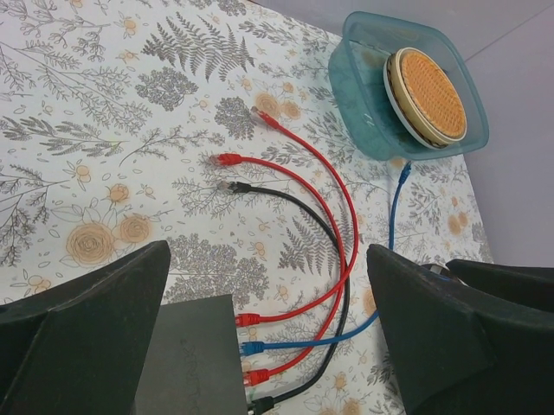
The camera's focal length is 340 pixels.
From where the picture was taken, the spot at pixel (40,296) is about 9 cm away.
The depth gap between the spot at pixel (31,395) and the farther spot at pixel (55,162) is 25 cm.
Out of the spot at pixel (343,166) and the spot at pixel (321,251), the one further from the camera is the spot at pixel (343,166).
